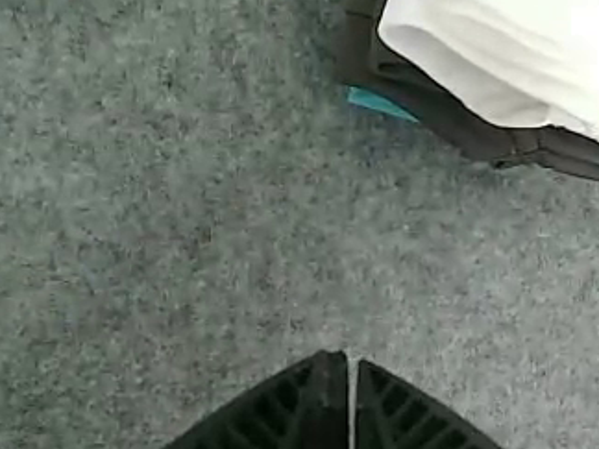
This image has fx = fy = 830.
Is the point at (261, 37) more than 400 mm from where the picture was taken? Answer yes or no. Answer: no
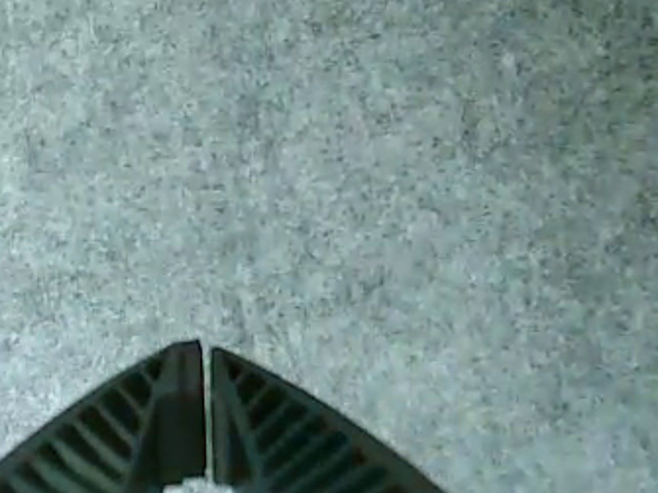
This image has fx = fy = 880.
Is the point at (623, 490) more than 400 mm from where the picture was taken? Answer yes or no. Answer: no
